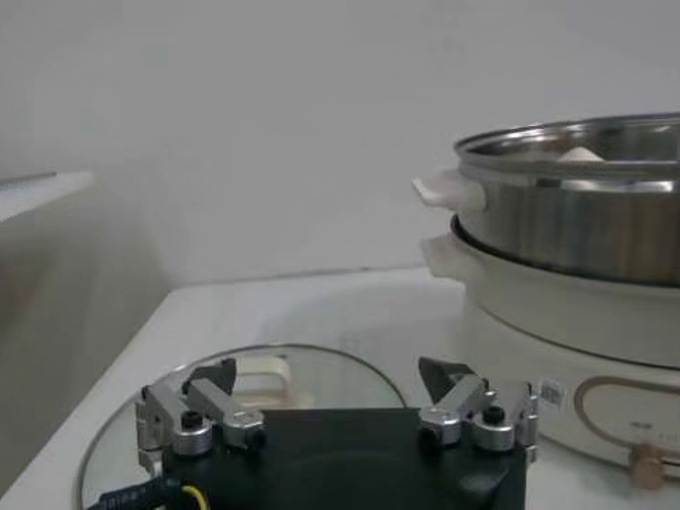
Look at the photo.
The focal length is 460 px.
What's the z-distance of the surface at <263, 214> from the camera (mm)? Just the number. 720
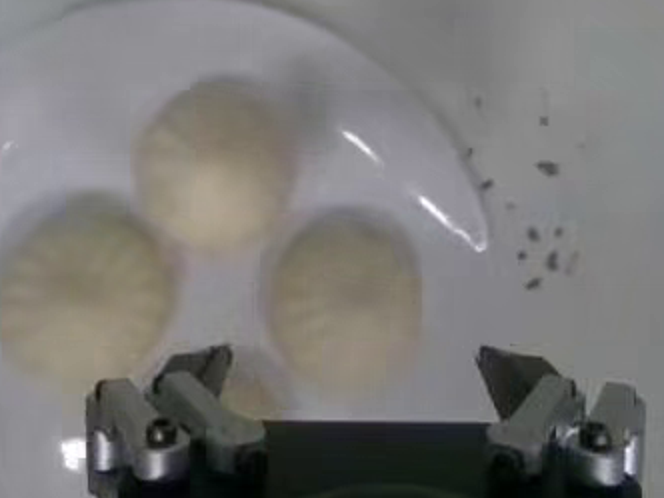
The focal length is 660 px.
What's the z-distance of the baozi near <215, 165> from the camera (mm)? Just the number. 328
